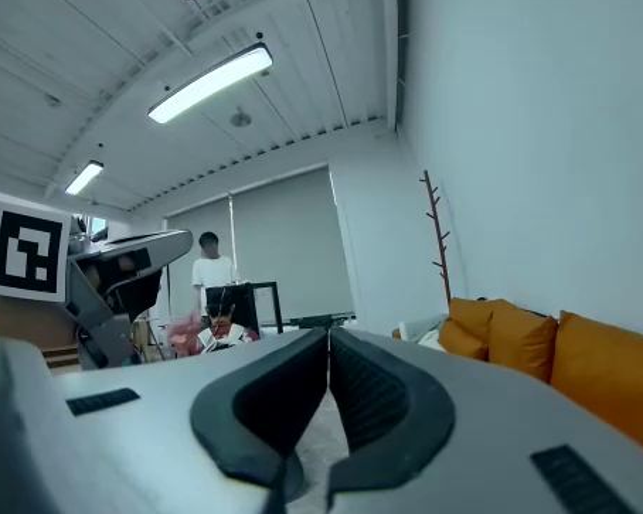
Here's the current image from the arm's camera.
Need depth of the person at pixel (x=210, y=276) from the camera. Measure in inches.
89.7 in

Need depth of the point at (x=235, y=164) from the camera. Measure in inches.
133.2 in

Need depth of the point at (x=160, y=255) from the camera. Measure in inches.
7.6 in

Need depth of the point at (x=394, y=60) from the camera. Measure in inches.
56.3 in

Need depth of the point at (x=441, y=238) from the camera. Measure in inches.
65.6 in

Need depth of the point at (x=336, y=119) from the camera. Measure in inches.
102.2 in

